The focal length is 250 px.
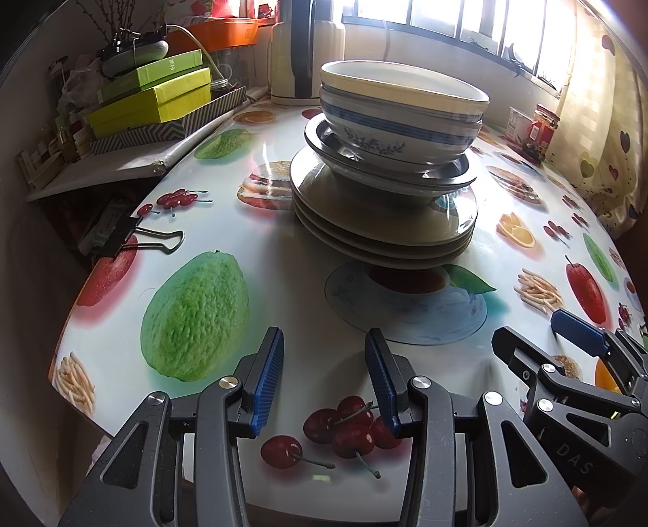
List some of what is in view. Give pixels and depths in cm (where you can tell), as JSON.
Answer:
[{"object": "binder clip", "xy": [137, 238], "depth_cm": 17.3}, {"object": "dark kettle", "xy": [299, 48]}, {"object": "fruit-print table", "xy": [284, 279], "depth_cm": 15.3}]

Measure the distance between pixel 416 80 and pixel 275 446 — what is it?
26.0 cm

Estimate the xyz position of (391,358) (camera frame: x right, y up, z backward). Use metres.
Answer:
(0.028, -0.034, -0.092)

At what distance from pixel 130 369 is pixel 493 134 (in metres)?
0.729

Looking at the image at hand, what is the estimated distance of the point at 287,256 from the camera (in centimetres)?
16.4

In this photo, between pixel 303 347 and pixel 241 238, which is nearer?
pixel 303 347

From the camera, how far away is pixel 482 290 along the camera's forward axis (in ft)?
0.497

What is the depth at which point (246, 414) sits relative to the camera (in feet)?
0.220

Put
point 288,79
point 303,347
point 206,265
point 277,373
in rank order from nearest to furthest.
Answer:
point 277,373 < point 303,347 < point 206,265 < point 288,79

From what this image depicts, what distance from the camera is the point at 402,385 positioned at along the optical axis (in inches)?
2.95

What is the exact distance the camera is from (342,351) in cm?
12.6

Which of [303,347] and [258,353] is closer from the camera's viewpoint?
[258,353]

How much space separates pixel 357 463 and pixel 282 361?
64mm

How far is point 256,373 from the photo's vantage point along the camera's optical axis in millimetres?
84

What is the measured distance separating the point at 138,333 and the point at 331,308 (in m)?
0.125

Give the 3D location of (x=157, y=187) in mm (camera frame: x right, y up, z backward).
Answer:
(-181, 92, -219)

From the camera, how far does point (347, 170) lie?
0.421ft

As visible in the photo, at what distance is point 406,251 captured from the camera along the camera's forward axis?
0.451 feet
